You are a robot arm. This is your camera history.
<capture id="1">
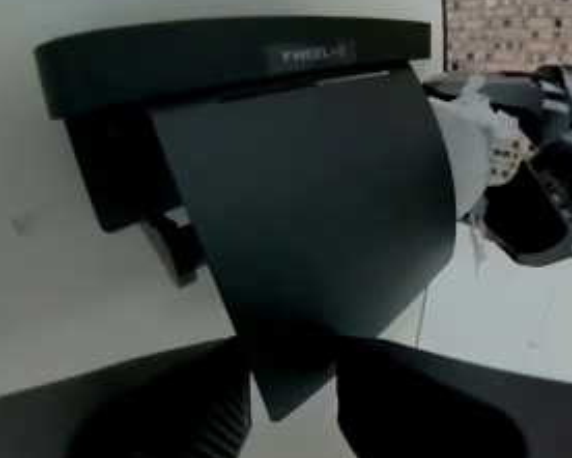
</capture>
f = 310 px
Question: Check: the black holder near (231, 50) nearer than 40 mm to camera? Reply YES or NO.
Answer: NO

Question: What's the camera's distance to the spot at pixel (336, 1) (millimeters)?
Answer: Roughly 207 mm

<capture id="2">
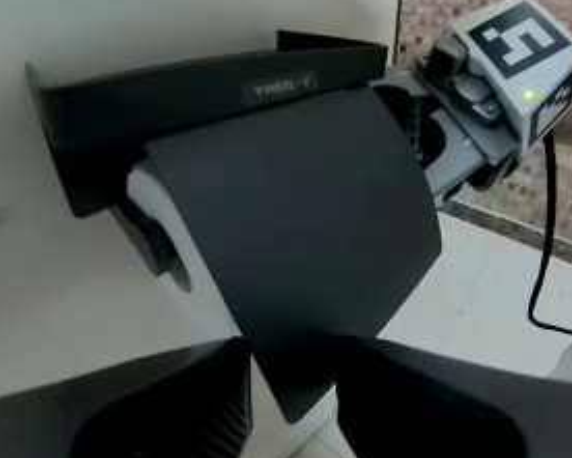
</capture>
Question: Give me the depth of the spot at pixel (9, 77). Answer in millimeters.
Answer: Roughly 115 mm

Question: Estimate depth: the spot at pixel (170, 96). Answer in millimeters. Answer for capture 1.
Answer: Roughly 76 mm

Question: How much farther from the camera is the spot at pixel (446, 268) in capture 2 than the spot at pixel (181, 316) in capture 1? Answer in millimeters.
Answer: 1238 mm

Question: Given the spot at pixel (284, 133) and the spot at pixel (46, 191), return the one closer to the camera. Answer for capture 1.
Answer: The spot at pixel (284, 133)

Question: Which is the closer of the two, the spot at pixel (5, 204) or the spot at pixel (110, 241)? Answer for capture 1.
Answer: The spot at pixel (5, 204)

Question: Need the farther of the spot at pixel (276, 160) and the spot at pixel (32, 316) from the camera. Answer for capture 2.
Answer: The spot at pixel (32, 316)

